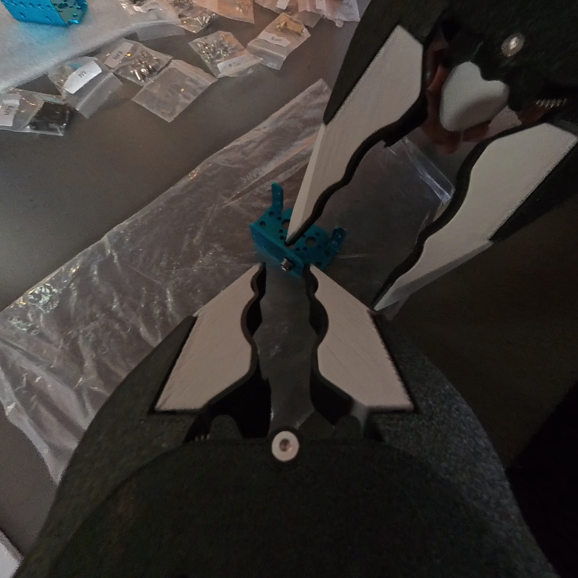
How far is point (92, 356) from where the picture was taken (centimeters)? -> approx. 14.4 cm
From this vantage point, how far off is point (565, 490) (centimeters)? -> approx. 11.7 cm
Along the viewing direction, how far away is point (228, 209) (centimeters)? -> approx. 17.5 cm
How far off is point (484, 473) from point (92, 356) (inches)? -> approx. 7.2 in
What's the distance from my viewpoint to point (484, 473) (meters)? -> approx. 0.051 m
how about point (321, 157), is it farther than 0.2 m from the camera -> no
